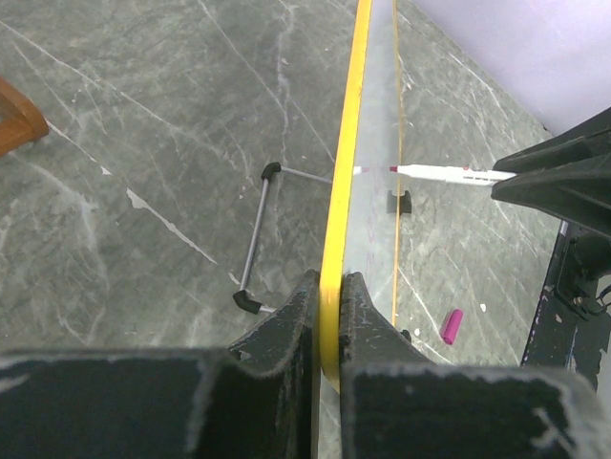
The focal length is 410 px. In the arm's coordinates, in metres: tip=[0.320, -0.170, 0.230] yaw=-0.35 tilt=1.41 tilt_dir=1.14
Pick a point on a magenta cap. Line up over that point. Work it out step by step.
Magenta cap: pixel (453, 320)
Going straight down, the gripper lands at: (336, 280)
Error right in the picture ≈ 0.240 m
Error up in the picture ≈ 0.078 m (measured parallel to the ground, though from here the point appears below the landing spot)
Picture right, in the arm's axes = (cos(yaw), sin(yaw)) = (cos(-0.35), sin(-0.35)) = (0.939, -0.343)
Picture up, in the arm's axes = (-sin(yaw), cos(yaw)) = (0.343, 0.939)
Move = error right · picture right + error up · picture up = 0.240 · (0.939, -0.343) + 0.078 · (0.343, 0.939) = (0.252, -0.009) m
Goal = tip + move = (0.320, -0.170) + (0.252, -0.009) = (0.572, -0.179) m
Distance to move = √(0.252² + (-0.009)²) = 0.252 m
Lined up to begin with (within 0.02 m)? 0.252 ≥ 0.02, so no
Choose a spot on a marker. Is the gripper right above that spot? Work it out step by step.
Marker: pixel (448, 174)
Going straight down, the gripper lands at: (336, 280)
Error right in the picture ≈ 0.082 m
Error up in the picture ≈ 0.093 m
Picture right, in the arm's axes = (cos(yaw), sin(yaw)) = (cos(-0.35), sin(-0.35)) = (0.939, -0.343)
Picture up, in the arm's axes = (-sin(yaw), cos(yaw)) = (0.343, 0.939)
Move = error right · picture right + error up · picture up = 0.082 · (0.939, -0.343) + 0.093 · (0.343, 0.939) = (0.109, 0.059) m
Goal = tip + move = (0.320, -0.170) + (0.109, 0.059) = (0.429, -0.111) m
Distance to move = √(0.109² + 0.059²) = 0.124 m
Lined up (within 0.02 m)? 0.124 ≥ 0.02, so no
